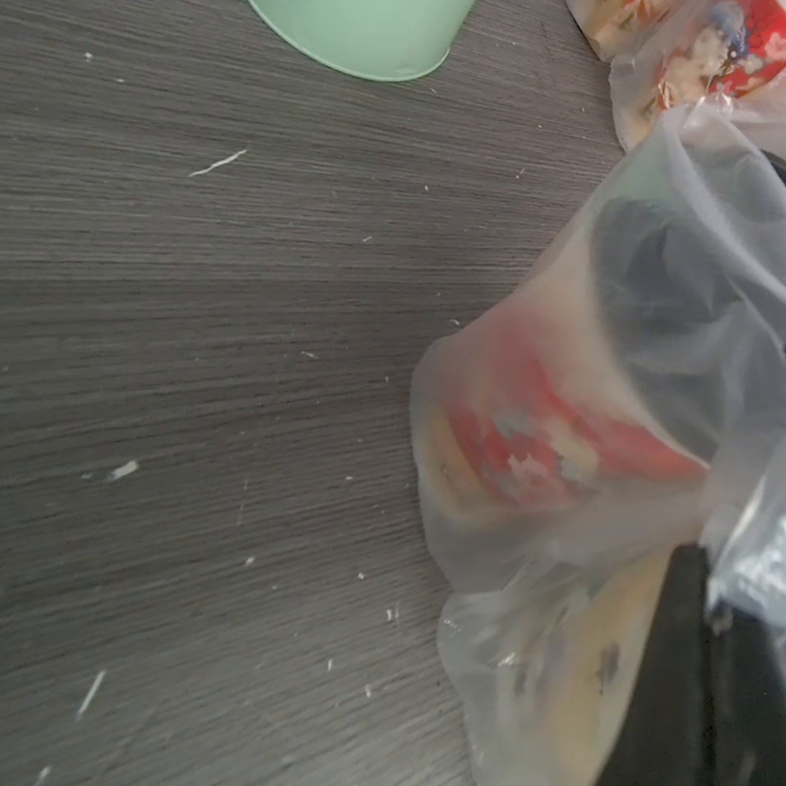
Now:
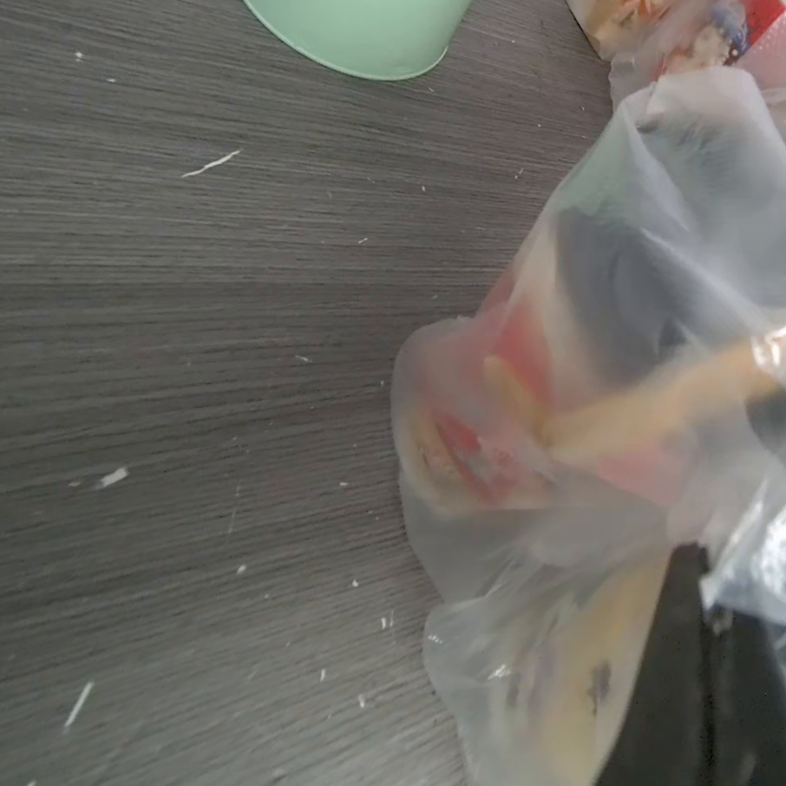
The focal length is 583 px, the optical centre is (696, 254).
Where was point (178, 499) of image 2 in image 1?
[188, 491]
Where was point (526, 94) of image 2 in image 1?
[527, 95]
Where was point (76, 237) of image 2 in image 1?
[87, 234]
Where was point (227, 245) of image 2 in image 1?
[235, 242]
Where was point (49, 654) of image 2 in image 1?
[64, 642]
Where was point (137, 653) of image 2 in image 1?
[149, 642]
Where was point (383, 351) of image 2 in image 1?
[387, 348]
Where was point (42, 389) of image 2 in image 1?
[55, 383]
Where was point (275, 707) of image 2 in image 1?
[284, 696]
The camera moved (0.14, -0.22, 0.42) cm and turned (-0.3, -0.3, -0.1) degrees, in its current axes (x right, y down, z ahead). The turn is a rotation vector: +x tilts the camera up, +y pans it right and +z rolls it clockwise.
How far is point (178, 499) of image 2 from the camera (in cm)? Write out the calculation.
Match in image 1: (188, 491)
Lens distortion: small, but non-square pixels can throw off triangulation
Depth ≈ 18.8 cm
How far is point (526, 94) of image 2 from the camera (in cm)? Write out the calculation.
Match in image 1: (527, 95)
Lens distortion: small, but non-square pixels can throw off triangulation
Depth ≈ 37.1 cm
